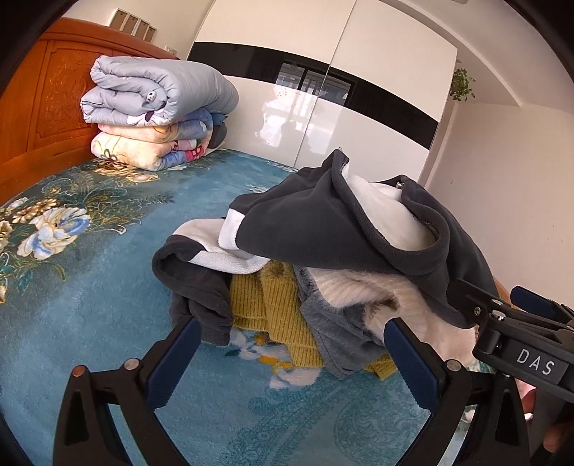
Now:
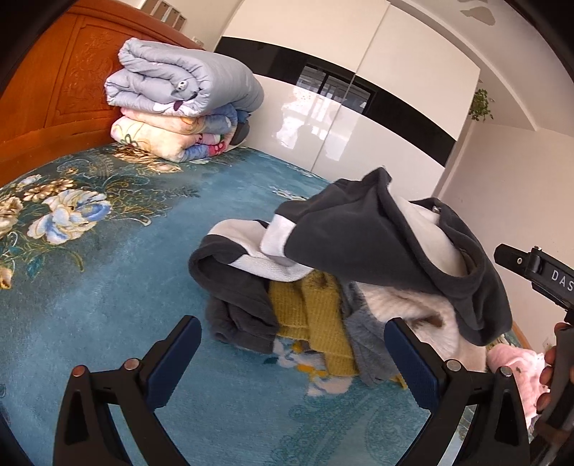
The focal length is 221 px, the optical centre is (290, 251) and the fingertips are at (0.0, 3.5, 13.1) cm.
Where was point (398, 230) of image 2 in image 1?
[349, 210]
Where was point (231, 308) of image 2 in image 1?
[190, 303]
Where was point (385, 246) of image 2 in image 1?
[335, 228]
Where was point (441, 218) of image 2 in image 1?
[403, 193]
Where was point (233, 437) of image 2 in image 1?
[191, 427]
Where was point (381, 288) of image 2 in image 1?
[333, 272]
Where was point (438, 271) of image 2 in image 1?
[389, 247]
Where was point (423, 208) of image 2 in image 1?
[385, 185]
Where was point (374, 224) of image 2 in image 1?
[324, 206]
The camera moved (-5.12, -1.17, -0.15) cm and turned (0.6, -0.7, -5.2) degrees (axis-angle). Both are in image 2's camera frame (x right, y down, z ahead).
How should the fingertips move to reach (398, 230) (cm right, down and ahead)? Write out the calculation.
Match in image 1: (349, 210)
Lens distortion: too large to triangulate
Estimated depth ≈ 21.2 cm
Right of the camera ≈ 11.4 cm
Down from the camera ≈ -2.3 cm
From the fingertips = (right, down, depth) − fingertips = (11.4, -2.3, 21.2) − (0.0, 3.5, 13.1) = (11.4, -5.8, 8.1) cm
Between the fingers? no
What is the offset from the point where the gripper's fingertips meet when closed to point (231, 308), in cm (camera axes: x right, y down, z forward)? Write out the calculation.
Match in image 1: (190, 303)
Lens distortion: too large to triangulate
Estimated depth ≈ 22.7 cm
Right of the camera ≈ -6.4 cm
Down from the camera ≈ 6.1 cm
From the fingertips = (right, down, depth) − fingertips = (-6.4, 6.1, 22.7) − (0.0, 3.5, 13.1) = (-6.4, 2.6, 9.6) cm
Between the fingers? no
